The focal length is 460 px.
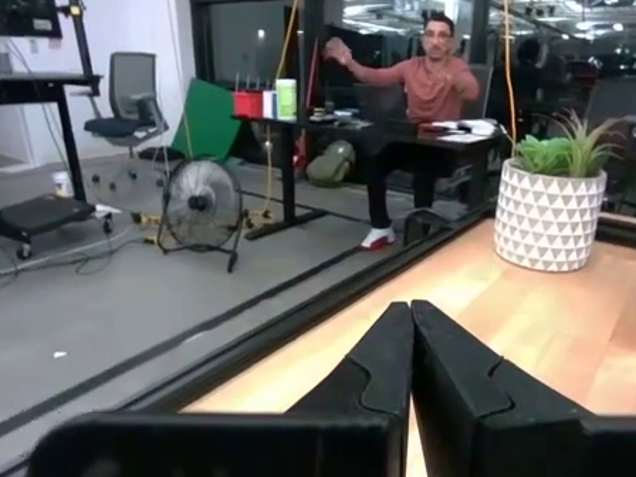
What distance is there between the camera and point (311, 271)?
8.235ft

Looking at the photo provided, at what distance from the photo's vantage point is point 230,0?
392.0 centimetres

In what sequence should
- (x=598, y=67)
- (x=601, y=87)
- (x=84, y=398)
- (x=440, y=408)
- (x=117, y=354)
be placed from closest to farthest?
(x=440, y=408)
(x=84, y=398)
(x=117, y=354)
(x=601, y=87)
(x=598, y=67)

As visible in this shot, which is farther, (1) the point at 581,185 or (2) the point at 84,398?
(2) the point at 84,398

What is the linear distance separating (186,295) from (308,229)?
1.11 m

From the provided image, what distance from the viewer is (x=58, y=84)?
2632mm

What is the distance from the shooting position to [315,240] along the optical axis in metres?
2.96

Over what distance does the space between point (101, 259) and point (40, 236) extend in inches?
22.35

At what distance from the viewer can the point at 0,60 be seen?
11.273ft

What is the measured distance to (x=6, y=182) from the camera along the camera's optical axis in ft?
12.09

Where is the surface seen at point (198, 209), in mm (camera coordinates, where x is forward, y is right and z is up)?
(2620, -651, 160)

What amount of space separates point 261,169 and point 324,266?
1.51m

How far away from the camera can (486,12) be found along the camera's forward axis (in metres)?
3.10

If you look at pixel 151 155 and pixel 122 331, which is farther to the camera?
pixel 151 155

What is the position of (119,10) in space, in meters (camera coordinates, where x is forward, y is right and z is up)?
(3.858, -1.572, 1.825)

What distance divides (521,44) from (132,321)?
299.1 cm

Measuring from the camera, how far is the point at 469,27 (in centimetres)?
316.0

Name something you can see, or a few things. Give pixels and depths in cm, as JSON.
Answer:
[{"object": "person", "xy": [425, 78], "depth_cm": 225.1}]
